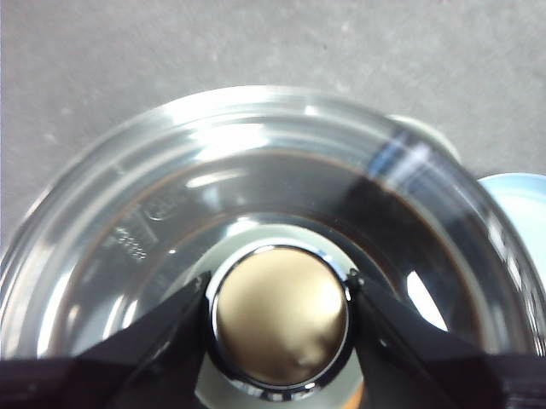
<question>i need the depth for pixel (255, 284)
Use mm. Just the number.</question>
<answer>109</answer>
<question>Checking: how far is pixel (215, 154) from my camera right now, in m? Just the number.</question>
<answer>0.184</answer>
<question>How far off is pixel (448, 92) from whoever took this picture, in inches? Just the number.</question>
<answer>16.3</answer>
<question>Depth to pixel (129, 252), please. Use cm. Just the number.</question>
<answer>18.0</answer>
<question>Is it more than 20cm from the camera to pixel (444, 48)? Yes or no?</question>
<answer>yes</answer>
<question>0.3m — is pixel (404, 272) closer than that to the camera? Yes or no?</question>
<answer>yes</answer>
